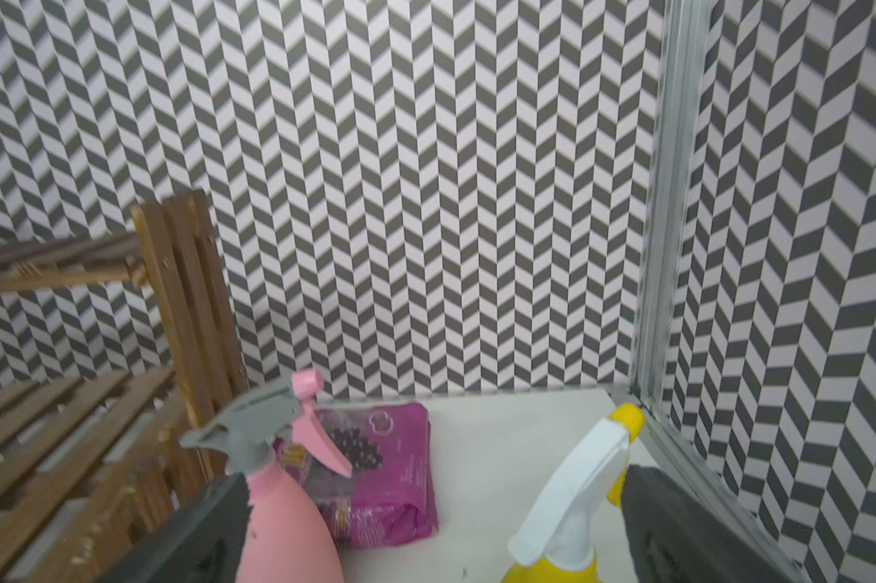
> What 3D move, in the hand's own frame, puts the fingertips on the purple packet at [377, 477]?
You'd move 1.3 in to the left, 9.0 in down and 6.7 in forward.
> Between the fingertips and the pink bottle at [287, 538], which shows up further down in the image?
In the image, the pink bottle at [287, 538] appears further down.
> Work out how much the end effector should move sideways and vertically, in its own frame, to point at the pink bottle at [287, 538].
Aligning the claw with the pink bottle at [287, 538] in the gripper frame takes 3.3 in to the left and 6.7 in down.
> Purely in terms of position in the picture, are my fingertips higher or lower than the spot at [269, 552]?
In the picture, the fingertips appear higher than the spot at [269, 552].
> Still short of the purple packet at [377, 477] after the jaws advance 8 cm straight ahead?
yep
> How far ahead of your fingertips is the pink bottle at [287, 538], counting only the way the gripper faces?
The pink bottle at [287, 538] is 3.4 in ahead.
